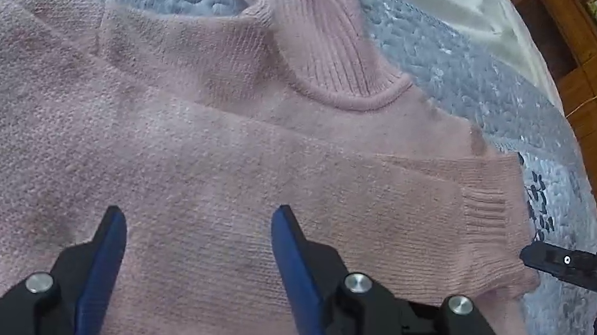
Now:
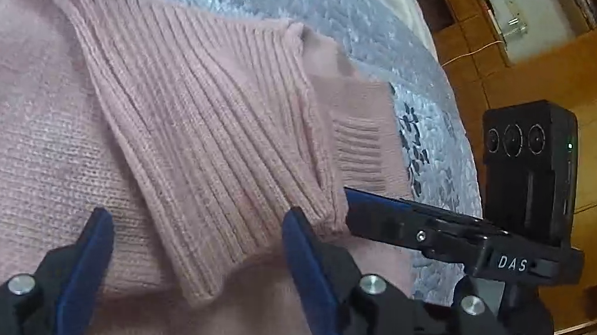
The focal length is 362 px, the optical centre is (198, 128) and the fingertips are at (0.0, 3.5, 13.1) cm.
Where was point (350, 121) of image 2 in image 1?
[480, 197]
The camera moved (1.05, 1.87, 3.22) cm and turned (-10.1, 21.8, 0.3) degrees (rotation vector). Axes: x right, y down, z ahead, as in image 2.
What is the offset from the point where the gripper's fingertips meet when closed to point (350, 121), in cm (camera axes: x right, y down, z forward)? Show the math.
Match in image 1: (480, 197)
Lens distortion: too large to triangulate
Estimated depth ≈ 28.7 cm
Right of the camera ≈ 12.9 cm
Down from the camera ≈ -0.5 cm
Offset = (right, down, depth) - fingertips = (12.9, -0.5, 28.7) - (0.0, 3.5, 13.1) = (12.9, -4.0, 15.6) cm
Between the fingers? no
